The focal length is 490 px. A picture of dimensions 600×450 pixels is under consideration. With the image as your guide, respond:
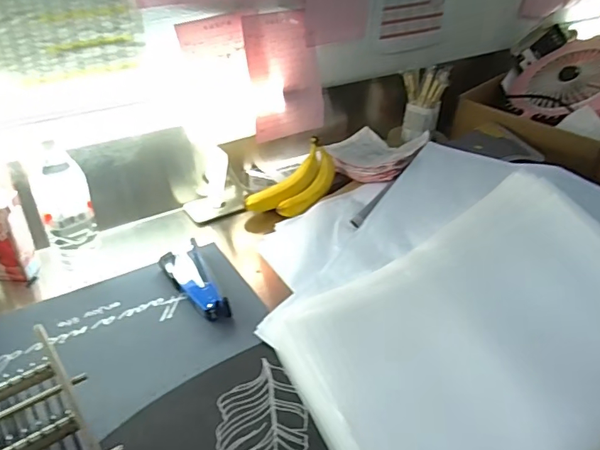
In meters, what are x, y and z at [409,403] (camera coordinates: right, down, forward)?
(0.122, 0.201, 0.549)

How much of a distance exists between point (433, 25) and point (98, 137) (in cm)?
70.7

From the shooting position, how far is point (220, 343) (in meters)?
0.628

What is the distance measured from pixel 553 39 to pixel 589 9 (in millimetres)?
309

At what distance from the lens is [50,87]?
2.195 ft

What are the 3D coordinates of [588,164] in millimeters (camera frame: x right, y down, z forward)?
(517, -108, 888)

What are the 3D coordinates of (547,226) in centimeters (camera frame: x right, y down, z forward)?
(30.8, 0.2, 61.6)

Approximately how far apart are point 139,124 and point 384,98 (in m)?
0.554

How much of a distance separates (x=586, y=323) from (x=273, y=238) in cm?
45.5

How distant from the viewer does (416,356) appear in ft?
1.931

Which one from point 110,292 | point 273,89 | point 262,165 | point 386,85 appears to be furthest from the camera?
point 386,85

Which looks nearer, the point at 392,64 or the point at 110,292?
the point at 110,292

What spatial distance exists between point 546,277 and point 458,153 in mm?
308

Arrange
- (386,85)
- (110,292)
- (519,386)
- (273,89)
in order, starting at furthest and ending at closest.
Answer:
(386,85) > (273,89) > (110,292) > (519,386)

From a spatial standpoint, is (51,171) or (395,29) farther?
(395,29)

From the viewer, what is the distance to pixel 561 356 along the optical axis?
560mm

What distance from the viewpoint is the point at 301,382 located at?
56.5cm

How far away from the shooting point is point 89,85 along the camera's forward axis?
69.5 centimetres

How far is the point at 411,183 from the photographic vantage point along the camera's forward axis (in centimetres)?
80.5

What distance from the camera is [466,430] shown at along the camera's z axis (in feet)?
1.744

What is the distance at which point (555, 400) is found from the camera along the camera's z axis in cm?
53.3

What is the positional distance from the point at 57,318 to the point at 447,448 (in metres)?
0.508

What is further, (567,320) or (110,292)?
(110,292)
